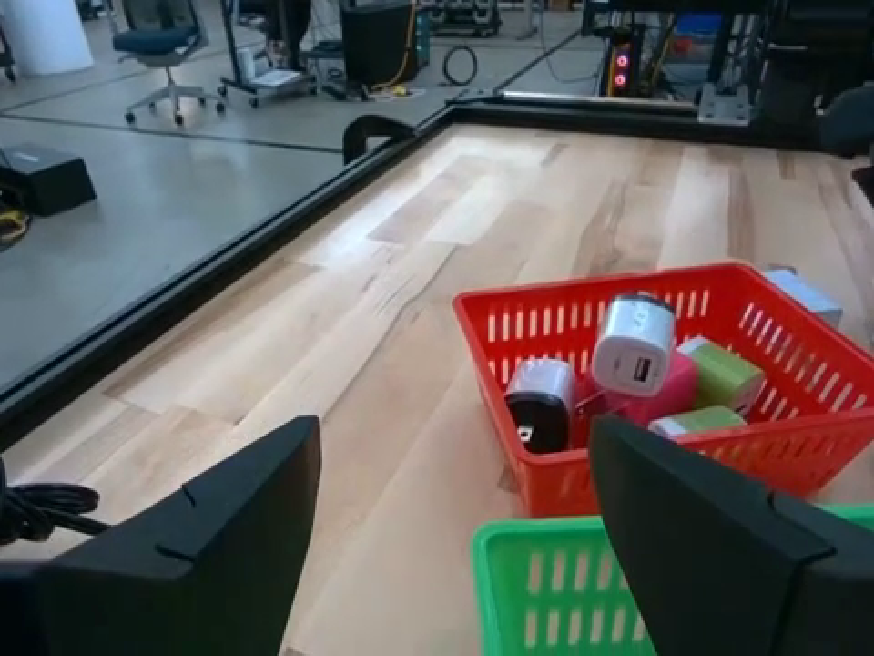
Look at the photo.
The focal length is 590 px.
<question>If the red bin seen at x=674, y=394 were knocked straight sideways toward the farther of the photo's left and right edges, which edge would it head for, right or left?
(A) right
(B) left</question>
<answer>(B) left</answer>
<question>Suppose the planner flips the frame vertically. Which side, right or left, holds the red bin seen at x=674, y=394?
(A) left
(B) right</question>
<answer>(B) right</answer>
